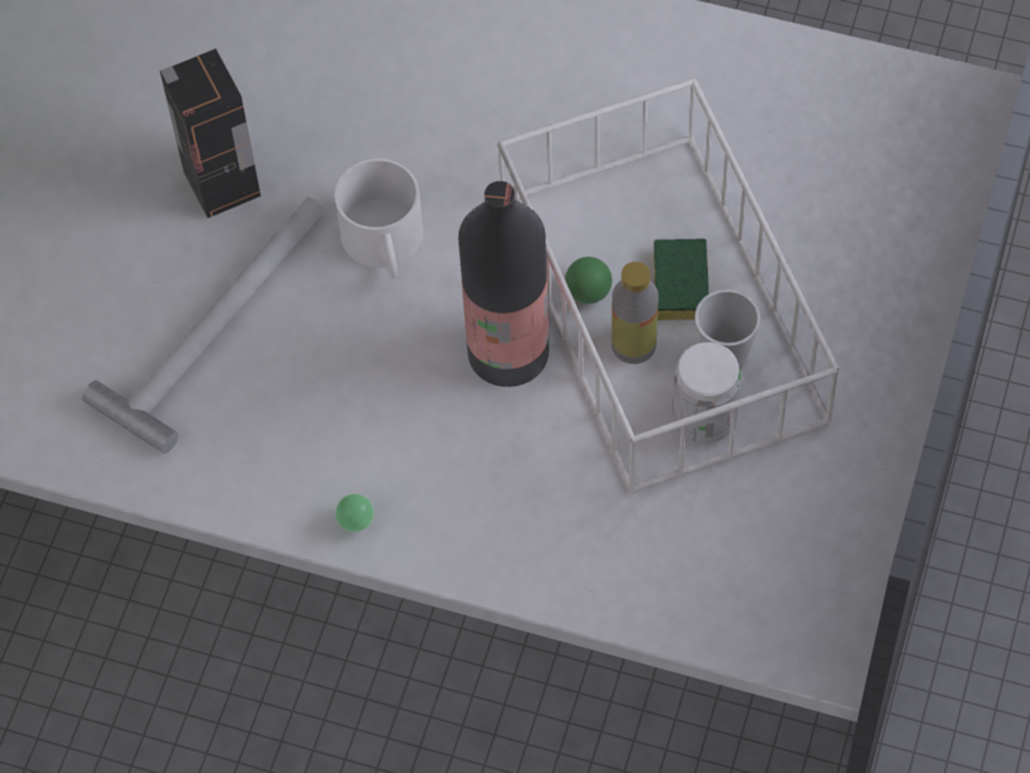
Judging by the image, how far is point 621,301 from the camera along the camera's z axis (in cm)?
286.3

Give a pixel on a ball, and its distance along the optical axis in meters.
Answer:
[589, 280], 2.952 meters

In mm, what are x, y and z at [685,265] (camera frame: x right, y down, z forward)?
(184, -130, 2983)

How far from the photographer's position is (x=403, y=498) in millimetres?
2885

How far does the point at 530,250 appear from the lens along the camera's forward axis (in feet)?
8.99

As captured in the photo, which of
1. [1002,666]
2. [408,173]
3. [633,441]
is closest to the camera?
[633,441]

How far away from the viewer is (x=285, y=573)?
12.213 ft

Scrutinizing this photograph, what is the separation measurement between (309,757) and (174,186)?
0.88m

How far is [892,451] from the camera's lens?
2897 mm

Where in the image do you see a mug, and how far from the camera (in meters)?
(379, 214), 3.051 meters

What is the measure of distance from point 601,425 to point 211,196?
1.655ft

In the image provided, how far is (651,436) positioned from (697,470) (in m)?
0.12

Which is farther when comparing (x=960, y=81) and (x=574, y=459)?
(x=960, y=81)

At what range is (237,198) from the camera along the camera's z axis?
3053mm

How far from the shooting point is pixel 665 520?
286.5 cm

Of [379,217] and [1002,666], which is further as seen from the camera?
[1002,666]

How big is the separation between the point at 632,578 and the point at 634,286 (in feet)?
0.98

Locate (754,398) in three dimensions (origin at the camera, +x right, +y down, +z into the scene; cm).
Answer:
(24.3, 1.3, 279.8)

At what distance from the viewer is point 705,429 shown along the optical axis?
9.423 ft
